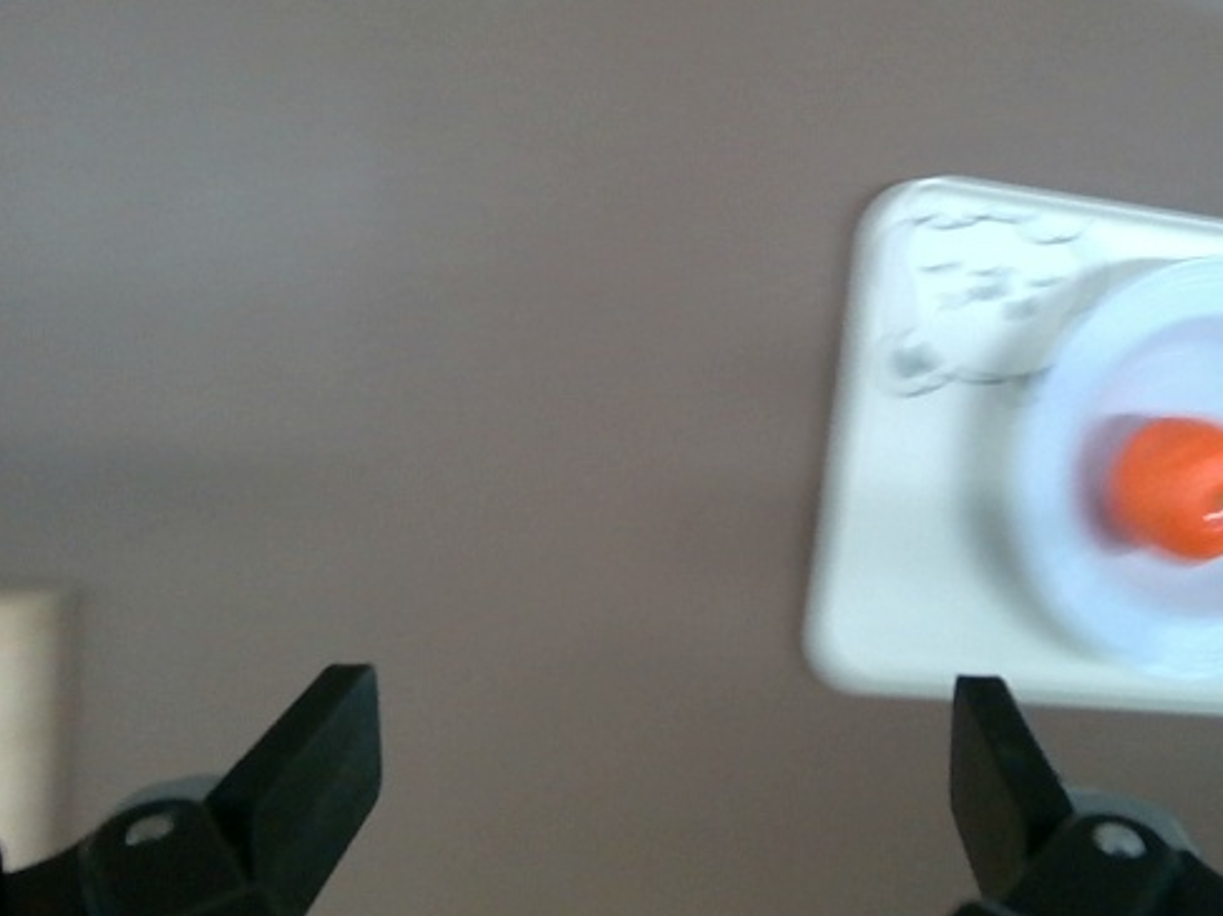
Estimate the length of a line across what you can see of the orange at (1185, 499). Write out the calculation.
Real size ≈ 7.2 cm
Edges: (1161, 555), (1218, 426)
Apparent size = √((1218 - 1161)² + (555 - 426)²) = 141 px
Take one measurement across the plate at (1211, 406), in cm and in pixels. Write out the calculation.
Real size ≈ 22.7 cm
Edges: (1211, 260), (1211, 673)
Apparent size = 673 - 260 = 413 px
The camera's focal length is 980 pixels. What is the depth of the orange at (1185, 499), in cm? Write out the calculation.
Distance = focal length · real size / apparent size = 980 · 7.2 / 141 = 50.0 cm
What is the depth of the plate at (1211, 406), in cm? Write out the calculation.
Distance = focal length · real size / apparent size = 980 · 22.7 / 413 = 53.9 cm
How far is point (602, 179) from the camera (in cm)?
48.3
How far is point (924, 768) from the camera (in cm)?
52.7
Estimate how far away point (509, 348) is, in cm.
48.3
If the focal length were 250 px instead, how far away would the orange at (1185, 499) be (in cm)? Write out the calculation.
Distance = focal length · real size / apparent size = 250 · 7.2 / 141 = 12.8 cm
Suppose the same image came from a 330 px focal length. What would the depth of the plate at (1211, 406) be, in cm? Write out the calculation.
Distance = focal length · real size / apparent size = 330 · 22.7 / 413 = 18.1 cm
